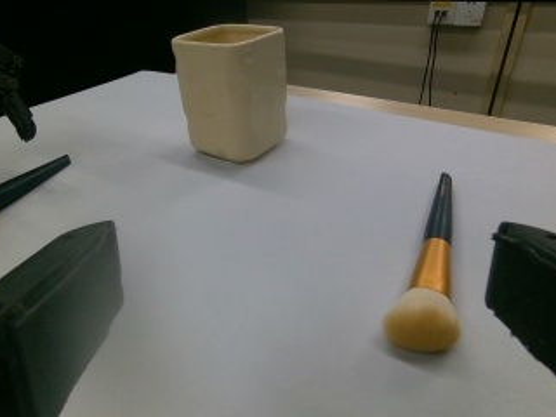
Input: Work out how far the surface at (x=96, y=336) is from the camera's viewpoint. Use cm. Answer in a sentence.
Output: Seen from the camera, the surface at (x=96, y=336) lies at a depth of 7.4 cm.
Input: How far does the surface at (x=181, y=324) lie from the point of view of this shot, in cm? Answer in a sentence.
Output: Judging by eye, the surface at (x=181, y=324) is 20.7 cm from the camera.
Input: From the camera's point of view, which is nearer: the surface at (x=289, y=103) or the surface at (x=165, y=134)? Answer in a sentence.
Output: Of the surface at (x=289, y=103) and the surface at (x=165, y=134), nearest the camera position is the surface at (x=165, y=134).
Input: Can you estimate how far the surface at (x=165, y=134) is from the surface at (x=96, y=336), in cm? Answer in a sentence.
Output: Measured in 3D, the distance from the surface at (x=96, y=336) to the surface at (x=165, y=134) is 38.1 cm.
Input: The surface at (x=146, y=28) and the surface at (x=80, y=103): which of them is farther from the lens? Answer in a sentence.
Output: When the surface at (x=146, y=28) and the surface at (x=80, y=103) are compared by camera distance, the farther is the surface at (x=146, y=28).
